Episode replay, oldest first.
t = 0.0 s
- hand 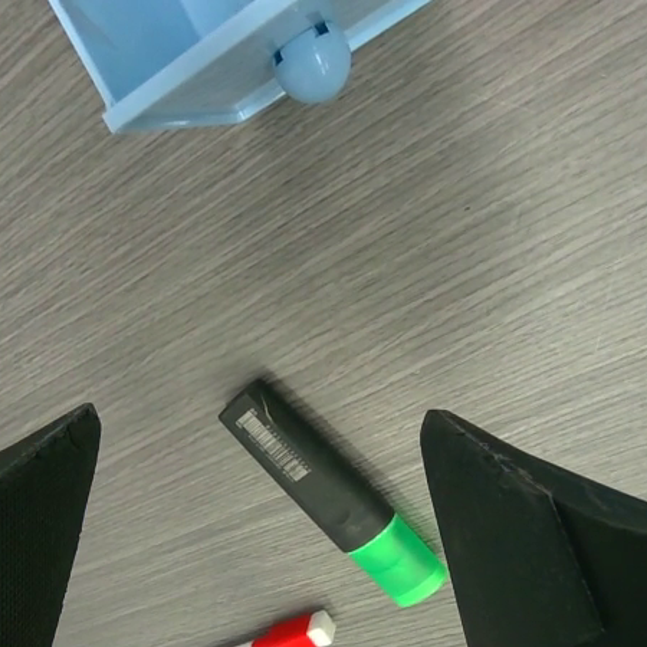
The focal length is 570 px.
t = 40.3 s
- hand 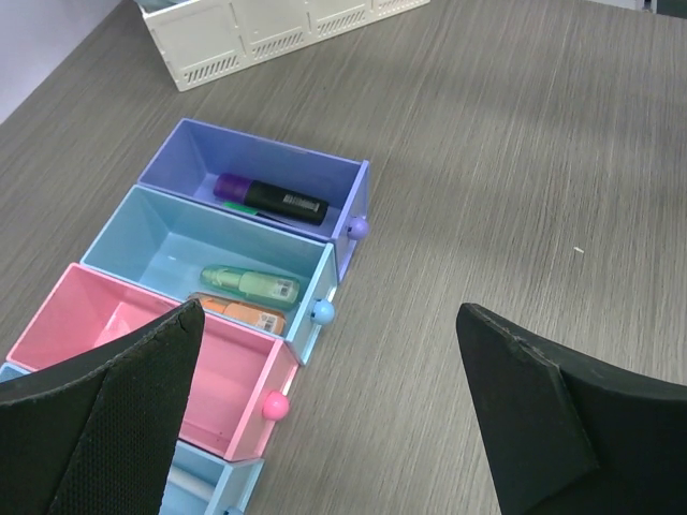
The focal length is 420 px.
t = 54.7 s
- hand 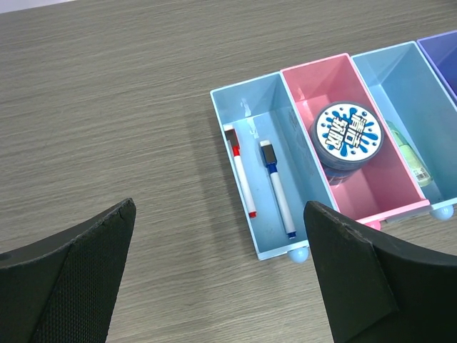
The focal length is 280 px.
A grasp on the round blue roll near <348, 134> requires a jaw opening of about 0.065 metres.
